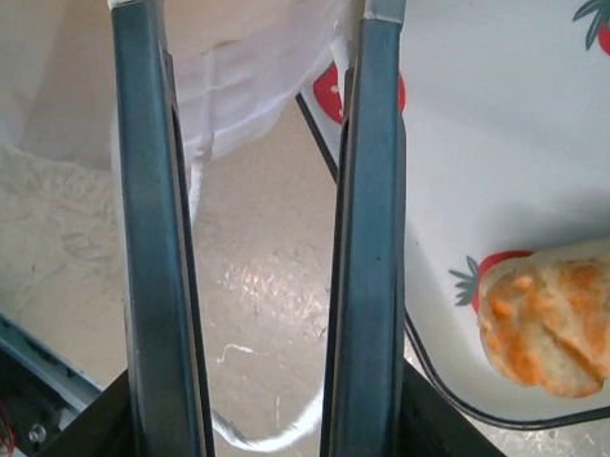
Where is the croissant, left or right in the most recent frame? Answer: Right.
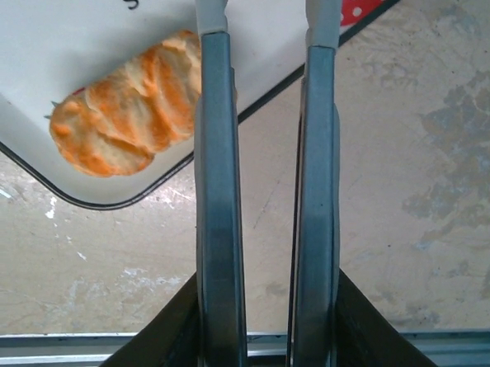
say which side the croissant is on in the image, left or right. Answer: Left.
